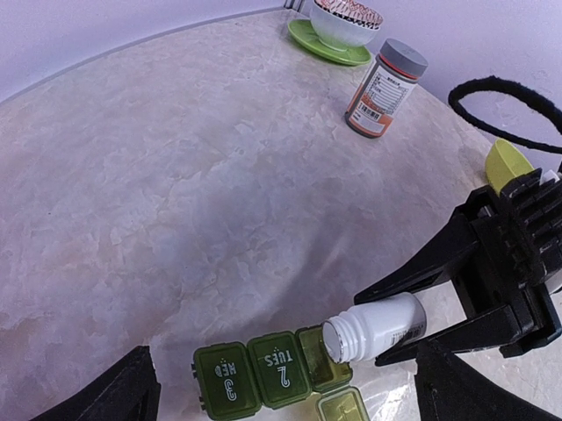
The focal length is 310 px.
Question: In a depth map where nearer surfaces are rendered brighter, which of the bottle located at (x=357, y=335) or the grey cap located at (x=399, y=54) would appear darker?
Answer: The grey cap.

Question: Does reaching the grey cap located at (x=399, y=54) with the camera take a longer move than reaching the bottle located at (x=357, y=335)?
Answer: Yes.

